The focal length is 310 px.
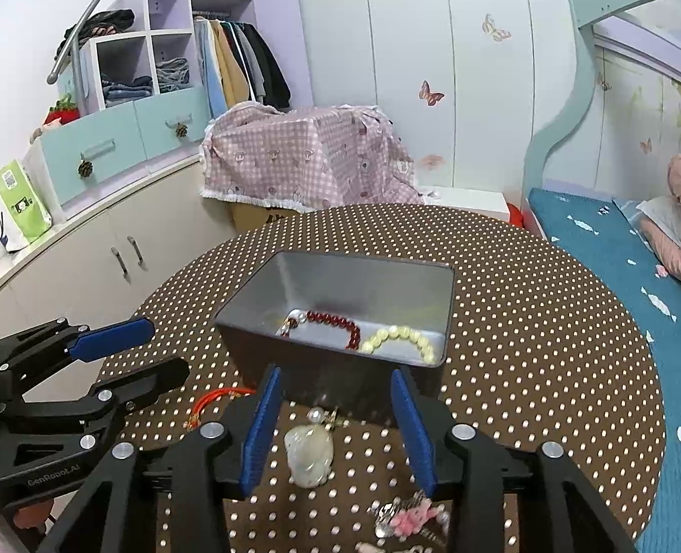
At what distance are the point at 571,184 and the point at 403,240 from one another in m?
1.43

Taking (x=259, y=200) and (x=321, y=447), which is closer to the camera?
(x=321, y=447)

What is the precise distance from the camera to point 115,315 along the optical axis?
2.512ft

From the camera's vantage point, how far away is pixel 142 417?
193mm

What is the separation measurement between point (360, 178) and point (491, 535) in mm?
1296

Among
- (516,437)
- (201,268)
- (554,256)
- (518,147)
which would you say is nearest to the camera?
(516,437)

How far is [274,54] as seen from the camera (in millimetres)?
1300

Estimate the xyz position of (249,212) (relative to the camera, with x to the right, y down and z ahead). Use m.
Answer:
(-0.356, -0.255, 1.167)

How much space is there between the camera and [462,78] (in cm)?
117.3

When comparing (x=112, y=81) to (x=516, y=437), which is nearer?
(x=516, y=437)

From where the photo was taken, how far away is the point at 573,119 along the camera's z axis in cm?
102.0

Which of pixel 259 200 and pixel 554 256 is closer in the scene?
pixel 554 256

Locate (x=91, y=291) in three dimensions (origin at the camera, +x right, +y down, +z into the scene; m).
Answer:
(-0.716, 0.029, 0.680)

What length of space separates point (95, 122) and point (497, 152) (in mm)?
1684

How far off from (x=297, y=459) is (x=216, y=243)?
114.0cm

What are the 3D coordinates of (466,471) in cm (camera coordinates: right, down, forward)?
(3.0, 4.6, 5.9)

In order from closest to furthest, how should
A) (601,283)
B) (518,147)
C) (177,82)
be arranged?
(601,283) → (177,82) → (518,147)

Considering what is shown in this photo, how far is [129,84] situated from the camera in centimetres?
74.6

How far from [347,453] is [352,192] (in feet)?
3.64

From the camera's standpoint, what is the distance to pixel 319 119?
0.91 meters

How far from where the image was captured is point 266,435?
83 millimetres

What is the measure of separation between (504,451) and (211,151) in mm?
1215

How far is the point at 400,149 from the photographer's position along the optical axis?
1.26 metres
